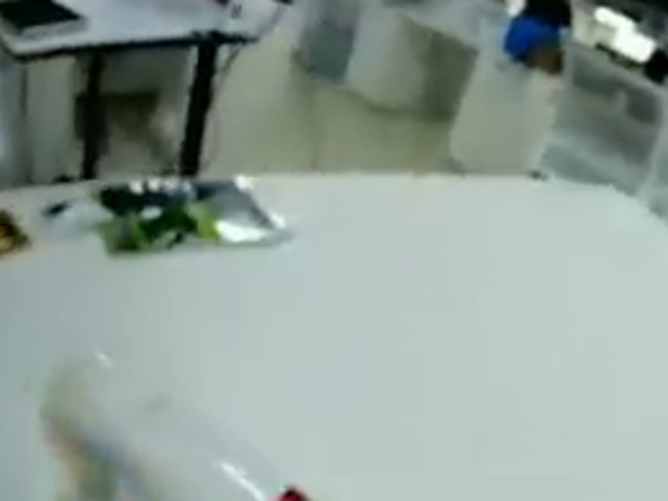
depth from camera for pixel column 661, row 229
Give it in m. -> Close to 0.838 m.
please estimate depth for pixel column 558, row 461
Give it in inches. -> Somewhere near 12.4 in.
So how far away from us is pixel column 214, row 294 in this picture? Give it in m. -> Estimated at 0.380 m.
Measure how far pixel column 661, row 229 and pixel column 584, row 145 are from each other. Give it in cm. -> 111.9 cm
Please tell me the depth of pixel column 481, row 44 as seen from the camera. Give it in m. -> 2.847 m.
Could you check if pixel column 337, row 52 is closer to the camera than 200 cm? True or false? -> False.
